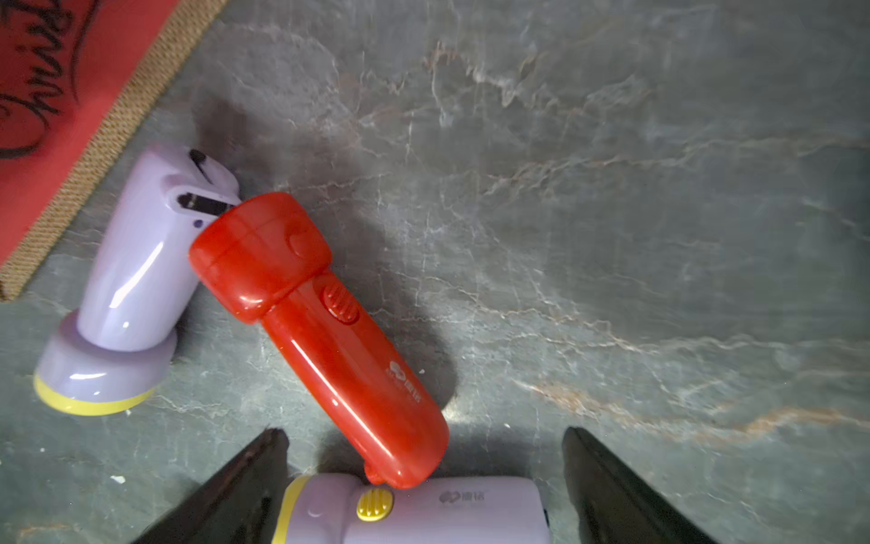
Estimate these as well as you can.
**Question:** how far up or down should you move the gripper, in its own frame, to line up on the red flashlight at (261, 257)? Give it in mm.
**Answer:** 44 up

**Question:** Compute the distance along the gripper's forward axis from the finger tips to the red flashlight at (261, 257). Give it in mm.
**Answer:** 35

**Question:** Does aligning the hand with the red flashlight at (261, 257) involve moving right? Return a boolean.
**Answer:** False

